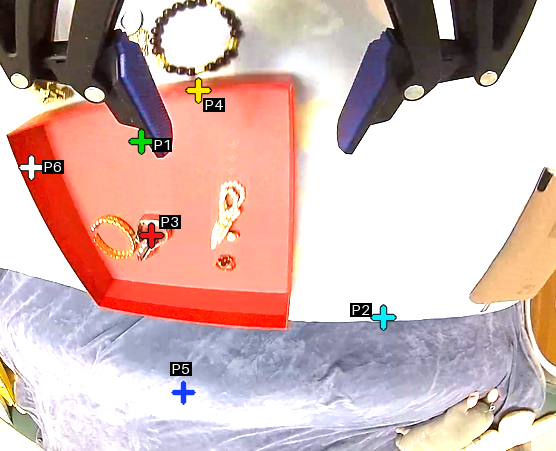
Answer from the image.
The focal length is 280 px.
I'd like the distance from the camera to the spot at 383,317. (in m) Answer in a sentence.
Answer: That's 0.355 metres.
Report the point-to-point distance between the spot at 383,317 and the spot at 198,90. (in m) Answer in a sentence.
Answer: I'd say 0.350 metres.
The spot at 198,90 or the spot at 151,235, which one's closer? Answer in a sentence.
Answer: The spot at 198,90 is closer.
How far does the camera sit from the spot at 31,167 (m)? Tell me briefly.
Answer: 0.183 metres from the camera.
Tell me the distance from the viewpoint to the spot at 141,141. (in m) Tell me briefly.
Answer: Maybe 0.210 metres.
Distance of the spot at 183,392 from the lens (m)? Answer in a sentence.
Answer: I'd estimate 0.661 metres.
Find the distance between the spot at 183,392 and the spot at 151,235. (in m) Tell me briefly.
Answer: About 0.615 metres.
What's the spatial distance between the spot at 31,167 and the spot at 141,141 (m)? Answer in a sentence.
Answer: I'd say 0.117 metres.
